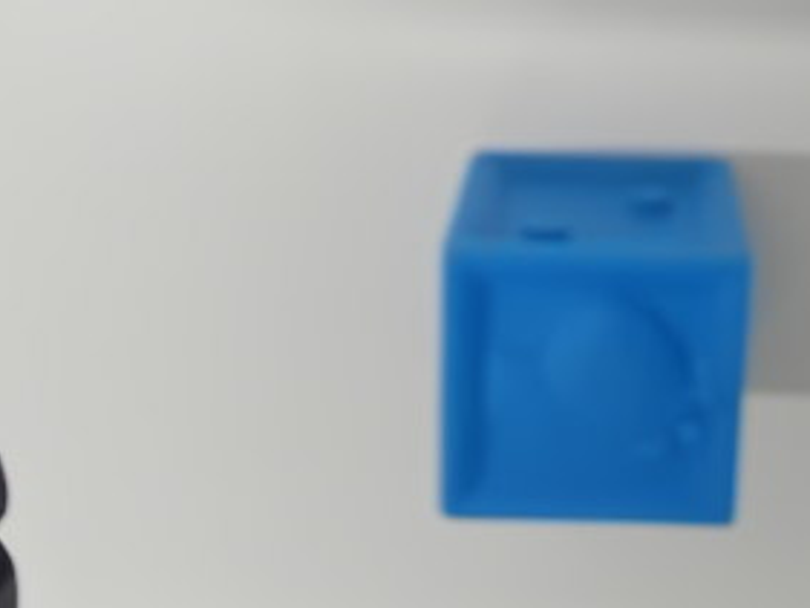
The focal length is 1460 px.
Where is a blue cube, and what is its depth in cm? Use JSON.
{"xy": [592, 269], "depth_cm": 24.8}
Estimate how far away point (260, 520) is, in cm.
32.0
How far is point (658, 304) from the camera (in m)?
0.25
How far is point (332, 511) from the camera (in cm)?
32.0
